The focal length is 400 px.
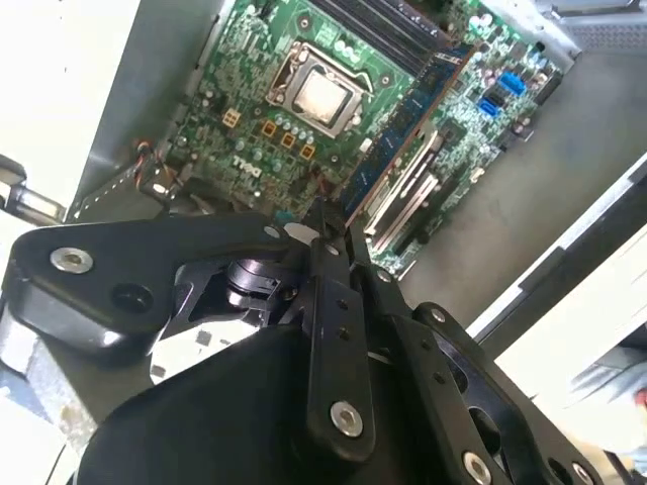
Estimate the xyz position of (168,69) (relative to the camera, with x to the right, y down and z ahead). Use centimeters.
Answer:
(-9.9, -11.1, 25.6)

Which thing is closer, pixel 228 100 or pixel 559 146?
pixel 559 146

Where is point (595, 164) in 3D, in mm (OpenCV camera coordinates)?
(174, -49, 251)

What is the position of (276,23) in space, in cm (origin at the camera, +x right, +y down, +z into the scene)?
(-3.4, -16.4, 29.8)

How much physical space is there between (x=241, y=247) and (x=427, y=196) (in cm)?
28.5

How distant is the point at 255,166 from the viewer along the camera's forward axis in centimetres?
35.1

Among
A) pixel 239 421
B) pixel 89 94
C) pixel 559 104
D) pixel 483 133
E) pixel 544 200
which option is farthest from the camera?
pixel 483 133

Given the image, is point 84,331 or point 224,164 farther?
point 224,164

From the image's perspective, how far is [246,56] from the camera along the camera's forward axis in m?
0.31

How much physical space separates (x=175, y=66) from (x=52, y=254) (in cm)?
23.8

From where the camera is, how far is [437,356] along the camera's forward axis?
0.290ft

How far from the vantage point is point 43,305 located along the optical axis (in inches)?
2.49

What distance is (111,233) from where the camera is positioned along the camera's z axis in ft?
0.26

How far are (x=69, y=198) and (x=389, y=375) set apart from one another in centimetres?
20.0

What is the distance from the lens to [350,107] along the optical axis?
1.062 feet

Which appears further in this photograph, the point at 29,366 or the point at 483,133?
the point at 483,133

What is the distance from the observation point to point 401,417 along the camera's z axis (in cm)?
7.6

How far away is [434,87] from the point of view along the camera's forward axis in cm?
13.6

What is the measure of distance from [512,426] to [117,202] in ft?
0.86

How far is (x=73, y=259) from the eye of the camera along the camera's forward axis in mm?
70

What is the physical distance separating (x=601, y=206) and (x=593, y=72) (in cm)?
14.6

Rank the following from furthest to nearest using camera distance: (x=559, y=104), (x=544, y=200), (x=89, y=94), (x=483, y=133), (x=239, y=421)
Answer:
(x=483, y=133)
(x=559, y=104)
(x=544, y=200)
(x=89, y=94)
(x=239, y=421)

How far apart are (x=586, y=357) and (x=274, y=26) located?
0.51 metres
